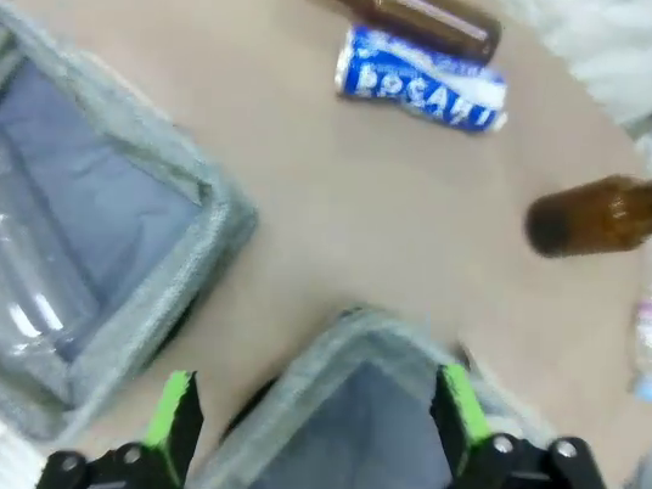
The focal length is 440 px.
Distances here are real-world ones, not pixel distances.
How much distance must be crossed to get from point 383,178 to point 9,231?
0.31 m

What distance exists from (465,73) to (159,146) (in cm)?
22.2

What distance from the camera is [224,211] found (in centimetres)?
21.5

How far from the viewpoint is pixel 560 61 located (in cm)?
36.9

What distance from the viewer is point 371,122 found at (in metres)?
0.34

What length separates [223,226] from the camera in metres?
0.22

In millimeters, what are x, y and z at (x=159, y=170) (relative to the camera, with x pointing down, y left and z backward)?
(-51, 113, -282)

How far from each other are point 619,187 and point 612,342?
0.643ft

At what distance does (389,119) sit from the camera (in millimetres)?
342

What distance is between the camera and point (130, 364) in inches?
8.91

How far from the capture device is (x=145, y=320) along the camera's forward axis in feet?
0.71

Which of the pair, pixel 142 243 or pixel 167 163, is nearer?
pixel 167 163

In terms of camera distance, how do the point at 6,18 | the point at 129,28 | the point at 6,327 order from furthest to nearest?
1. the point at 129,28
2. the point at 6,327
3. the point at 6,18

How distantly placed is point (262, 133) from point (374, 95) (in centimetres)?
9.1

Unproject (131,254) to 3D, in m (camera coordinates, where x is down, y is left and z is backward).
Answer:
(0.007, 0.148, -0.312)

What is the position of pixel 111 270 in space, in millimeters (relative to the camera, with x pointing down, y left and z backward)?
(20, 164, -307)

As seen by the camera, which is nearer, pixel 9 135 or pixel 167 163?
pixel 167 163

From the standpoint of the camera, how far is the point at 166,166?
0.26 meters

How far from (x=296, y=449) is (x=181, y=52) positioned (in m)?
0.33

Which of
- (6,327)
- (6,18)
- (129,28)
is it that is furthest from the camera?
(129,28)

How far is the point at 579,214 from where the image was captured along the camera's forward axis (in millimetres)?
281

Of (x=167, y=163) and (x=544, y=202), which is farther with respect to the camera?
(x=544, y=202)

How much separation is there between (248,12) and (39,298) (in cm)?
29.4
